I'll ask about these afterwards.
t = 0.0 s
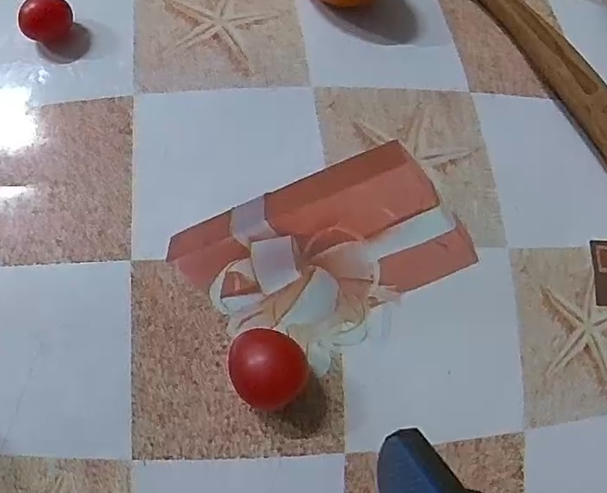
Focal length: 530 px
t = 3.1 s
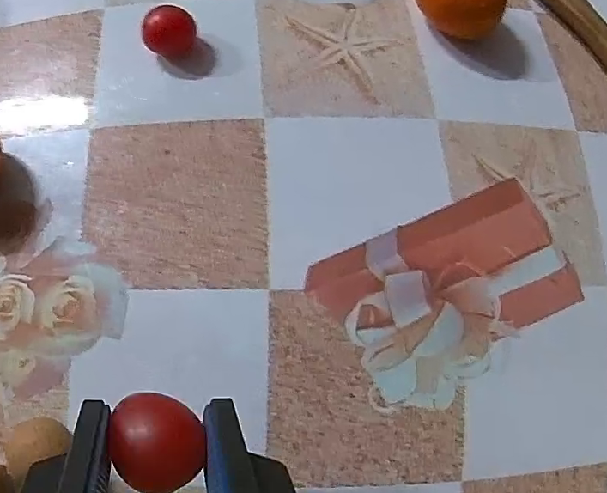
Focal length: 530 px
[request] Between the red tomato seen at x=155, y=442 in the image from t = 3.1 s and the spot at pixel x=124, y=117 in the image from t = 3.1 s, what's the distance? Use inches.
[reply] 5.2in
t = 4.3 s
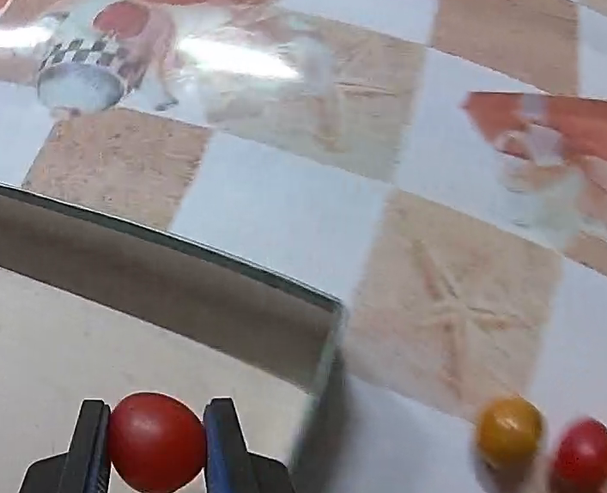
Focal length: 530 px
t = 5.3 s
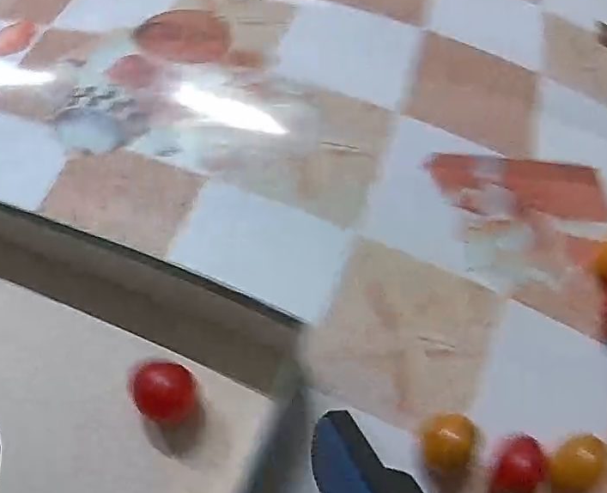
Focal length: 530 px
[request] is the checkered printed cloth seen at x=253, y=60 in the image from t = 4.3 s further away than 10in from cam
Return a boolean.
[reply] false
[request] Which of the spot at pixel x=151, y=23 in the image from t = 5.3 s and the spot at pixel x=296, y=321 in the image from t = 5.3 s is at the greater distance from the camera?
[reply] the spot at pixel x=151, y=23 in the image from t = 5.3 s
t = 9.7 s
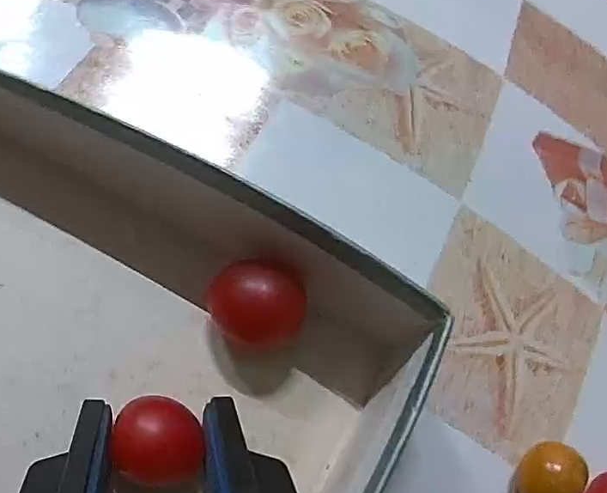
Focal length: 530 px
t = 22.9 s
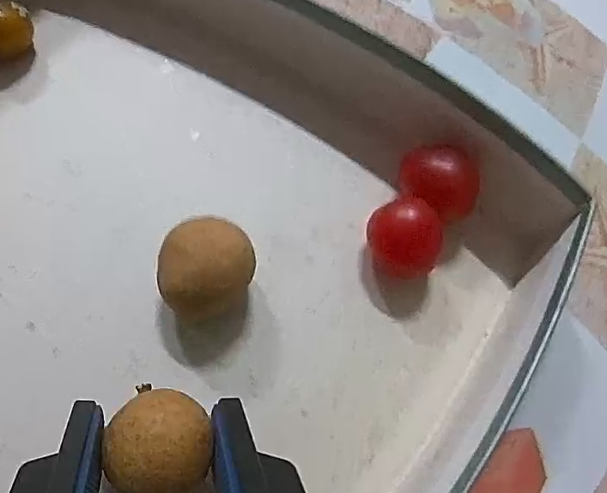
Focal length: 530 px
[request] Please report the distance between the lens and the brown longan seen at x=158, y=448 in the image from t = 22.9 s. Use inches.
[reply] 4.0in
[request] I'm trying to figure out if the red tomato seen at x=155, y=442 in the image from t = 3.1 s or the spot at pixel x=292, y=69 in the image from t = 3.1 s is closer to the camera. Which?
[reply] the red tomato seen at x=155, y=442 in the image from t = 3.1 s
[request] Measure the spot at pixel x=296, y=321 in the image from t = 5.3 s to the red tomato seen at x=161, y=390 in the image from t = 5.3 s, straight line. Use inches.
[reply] 2.0in
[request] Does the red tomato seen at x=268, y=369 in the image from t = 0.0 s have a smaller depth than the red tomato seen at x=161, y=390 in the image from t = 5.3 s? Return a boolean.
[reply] true
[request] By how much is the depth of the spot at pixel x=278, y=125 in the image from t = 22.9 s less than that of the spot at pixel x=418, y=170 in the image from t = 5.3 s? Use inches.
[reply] 2.4in
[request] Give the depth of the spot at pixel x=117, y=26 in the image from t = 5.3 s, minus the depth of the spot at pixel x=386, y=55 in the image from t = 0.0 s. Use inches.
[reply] 2.3in
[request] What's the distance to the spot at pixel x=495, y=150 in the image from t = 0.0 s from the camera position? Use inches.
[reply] 7.7in
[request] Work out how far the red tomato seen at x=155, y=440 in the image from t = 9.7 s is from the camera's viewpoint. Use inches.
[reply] 3.9in
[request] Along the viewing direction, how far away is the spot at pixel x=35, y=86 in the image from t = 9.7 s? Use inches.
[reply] 4.5in
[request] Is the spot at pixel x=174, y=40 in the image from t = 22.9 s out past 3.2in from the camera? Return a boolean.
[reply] true
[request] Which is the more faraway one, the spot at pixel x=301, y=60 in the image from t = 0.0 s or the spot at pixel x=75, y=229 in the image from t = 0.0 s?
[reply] the spot at pixel x=301, y=60 in the image from t = 0.0 s
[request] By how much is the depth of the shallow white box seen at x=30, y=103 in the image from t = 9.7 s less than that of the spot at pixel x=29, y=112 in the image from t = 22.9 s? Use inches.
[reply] 1.4in
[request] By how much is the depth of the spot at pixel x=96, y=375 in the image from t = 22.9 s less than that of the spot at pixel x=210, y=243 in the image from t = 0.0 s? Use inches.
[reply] 1.5in
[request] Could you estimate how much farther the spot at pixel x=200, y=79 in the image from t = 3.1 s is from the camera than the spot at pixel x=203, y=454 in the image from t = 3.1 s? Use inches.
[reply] 3.5in
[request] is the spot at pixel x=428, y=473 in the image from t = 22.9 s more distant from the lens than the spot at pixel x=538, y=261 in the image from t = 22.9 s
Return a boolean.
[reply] false
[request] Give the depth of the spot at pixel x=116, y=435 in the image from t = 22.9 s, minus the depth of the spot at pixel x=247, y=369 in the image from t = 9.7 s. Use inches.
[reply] -1.1in
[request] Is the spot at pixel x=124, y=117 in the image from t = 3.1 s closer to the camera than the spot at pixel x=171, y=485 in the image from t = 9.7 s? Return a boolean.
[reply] false
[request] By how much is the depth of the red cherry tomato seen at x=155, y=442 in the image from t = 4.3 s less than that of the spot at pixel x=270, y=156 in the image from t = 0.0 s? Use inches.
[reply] 3.1in
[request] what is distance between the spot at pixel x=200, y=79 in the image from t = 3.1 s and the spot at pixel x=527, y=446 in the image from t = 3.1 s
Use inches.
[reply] 7.0in
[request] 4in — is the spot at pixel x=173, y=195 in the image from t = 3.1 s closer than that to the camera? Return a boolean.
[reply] false
